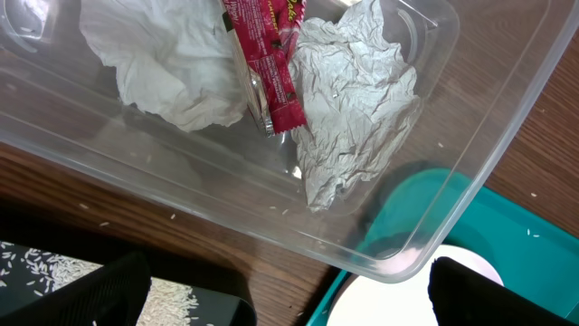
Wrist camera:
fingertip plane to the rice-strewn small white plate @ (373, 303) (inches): 5.0
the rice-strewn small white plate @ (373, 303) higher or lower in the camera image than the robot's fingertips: lower
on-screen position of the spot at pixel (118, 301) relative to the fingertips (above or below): below
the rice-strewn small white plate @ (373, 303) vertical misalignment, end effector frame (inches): 7.0 down
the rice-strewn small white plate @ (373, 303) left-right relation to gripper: right
